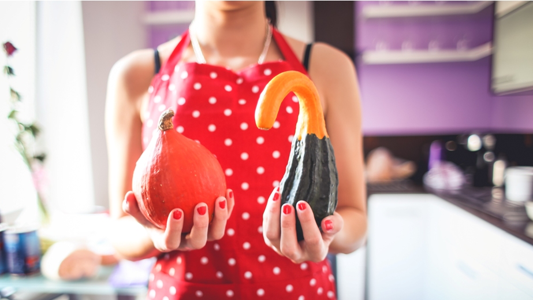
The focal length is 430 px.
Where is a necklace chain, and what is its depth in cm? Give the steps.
Location: (200, 51)
Edges: (192, 45), (269, 44)
Span in the image = √((269 − 192)² + (45 − 44)²) = 77 px
Real span ≈ 13.0 cm
Depth = focal length × real span ÷ span in the image = 430 × 13.0 ÷ 77 = 72.6 cm
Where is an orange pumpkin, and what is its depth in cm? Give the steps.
Location: (176, 176)
Edges: (167, 110), (183, 232)
Span in the image = √((183 − 167)² + (232 − 110)²) = 123 px
Real span ≈ 13.0 cm
Depth = focal length × real span ÷ span in the image = 430 × 13.0 ÷ 123 = 45.4 cm
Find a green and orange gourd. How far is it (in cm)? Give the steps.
Location: (305, 147)
Edges: (284, 72), (320, 228)
Span in the image = √((320 − 284)² + (228 − 72)²) = 160 px
Real span ≈ 16.6 cm
Depth = focal length × real span ÷ span in the image = 430 × 16.6 ÷ 160 = 44.6 cm
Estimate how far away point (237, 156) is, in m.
0.692
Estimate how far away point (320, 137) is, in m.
0.447
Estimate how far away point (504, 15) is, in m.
0.739
